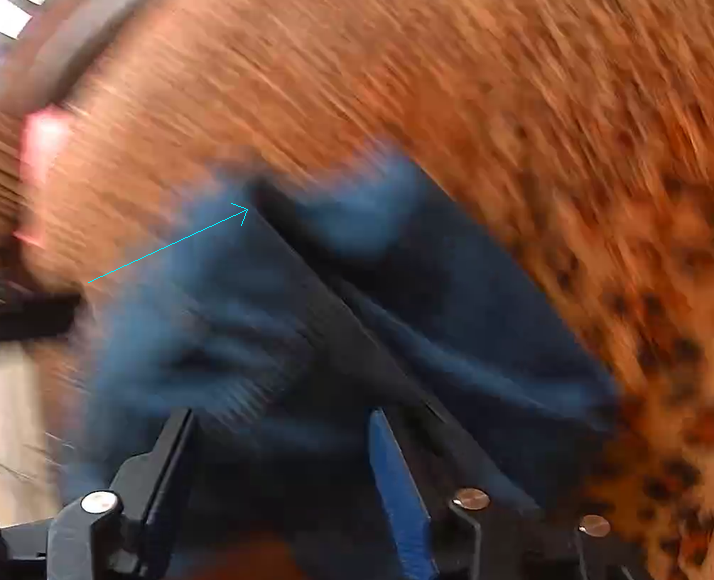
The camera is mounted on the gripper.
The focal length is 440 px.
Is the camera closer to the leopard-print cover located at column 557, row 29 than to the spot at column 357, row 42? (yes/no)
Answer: Yes
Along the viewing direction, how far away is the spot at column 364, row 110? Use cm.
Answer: 23.4 centimetres
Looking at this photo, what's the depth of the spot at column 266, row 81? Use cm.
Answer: 29.0 centimetres
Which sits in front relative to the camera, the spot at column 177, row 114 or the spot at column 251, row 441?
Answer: The spot at column 251, row 441
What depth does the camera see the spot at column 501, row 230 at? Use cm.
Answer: 18.2 centimetres
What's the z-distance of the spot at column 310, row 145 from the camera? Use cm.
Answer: 24.5 centimetres
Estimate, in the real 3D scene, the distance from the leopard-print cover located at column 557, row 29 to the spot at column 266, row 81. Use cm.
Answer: 20.5 centimetres
